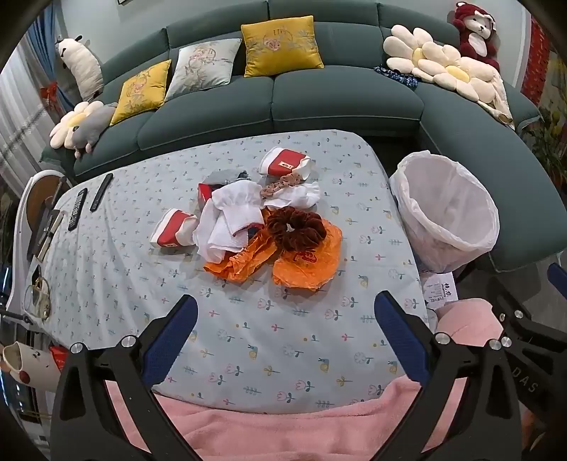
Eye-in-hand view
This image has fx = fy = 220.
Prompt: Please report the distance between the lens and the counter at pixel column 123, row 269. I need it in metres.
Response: roughly 0.357 metres

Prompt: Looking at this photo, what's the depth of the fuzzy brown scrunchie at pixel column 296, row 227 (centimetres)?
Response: roughly 32.8 centimetres

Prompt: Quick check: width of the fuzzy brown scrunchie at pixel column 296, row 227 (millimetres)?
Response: roughly 76 millimetres

